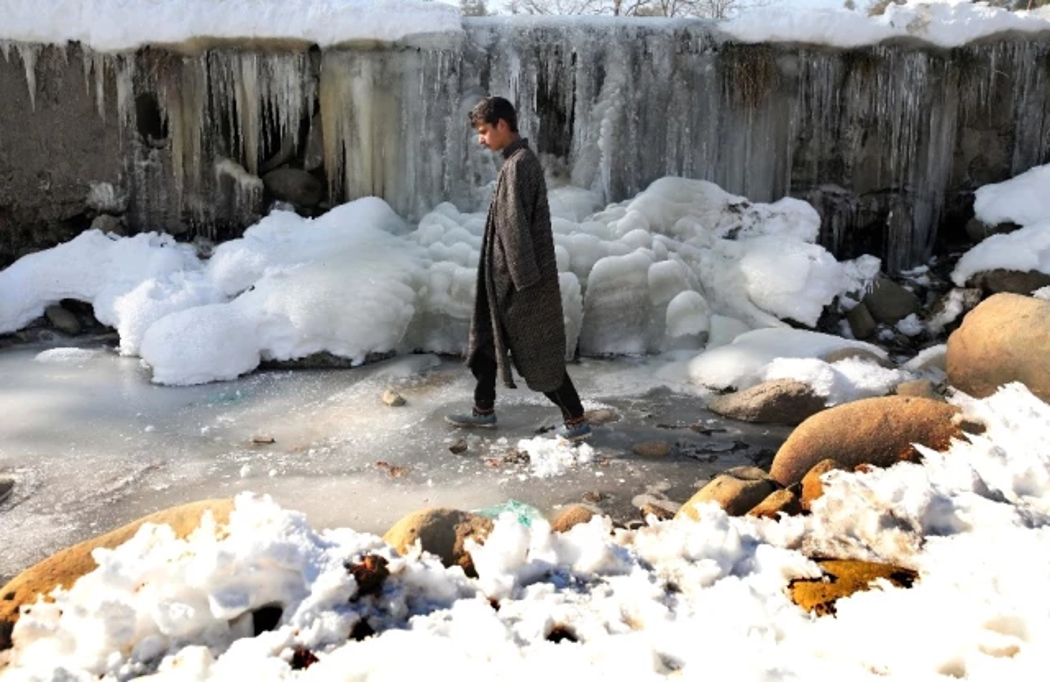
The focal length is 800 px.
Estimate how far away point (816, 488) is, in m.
3.12
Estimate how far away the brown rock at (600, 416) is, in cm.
453.5
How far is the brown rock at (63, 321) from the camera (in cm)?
645.7
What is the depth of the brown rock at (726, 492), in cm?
310.2
